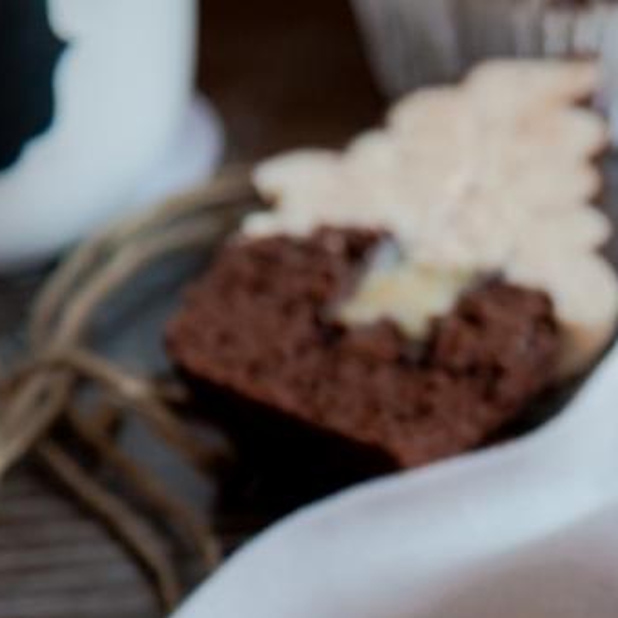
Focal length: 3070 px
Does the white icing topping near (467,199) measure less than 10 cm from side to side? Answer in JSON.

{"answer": true}

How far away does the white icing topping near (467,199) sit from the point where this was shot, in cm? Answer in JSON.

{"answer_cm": 51.2}

